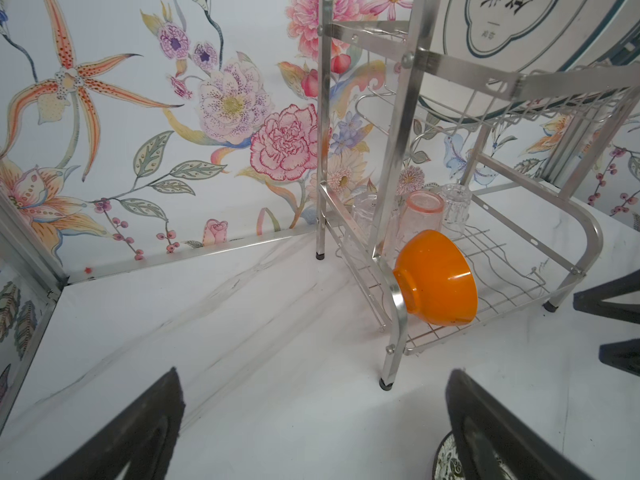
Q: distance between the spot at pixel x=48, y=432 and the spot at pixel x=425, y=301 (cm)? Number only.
44.2
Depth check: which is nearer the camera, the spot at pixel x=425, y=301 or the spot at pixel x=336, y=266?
spot at pixel x=425, y=301
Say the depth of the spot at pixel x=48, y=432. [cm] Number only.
29.7
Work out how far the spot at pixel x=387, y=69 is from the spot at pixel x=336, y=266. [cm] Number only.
34.6
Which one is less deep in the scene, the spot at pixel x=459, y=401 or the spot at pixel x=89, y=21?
spot at pixel x=459, y=401
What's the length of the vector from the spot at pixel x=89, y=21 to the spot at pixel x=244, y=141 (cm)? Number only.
22.5
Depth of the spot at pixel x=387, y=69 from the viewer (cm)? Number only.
48.4
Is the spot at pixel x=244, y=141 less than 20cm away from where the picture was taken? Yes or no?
No
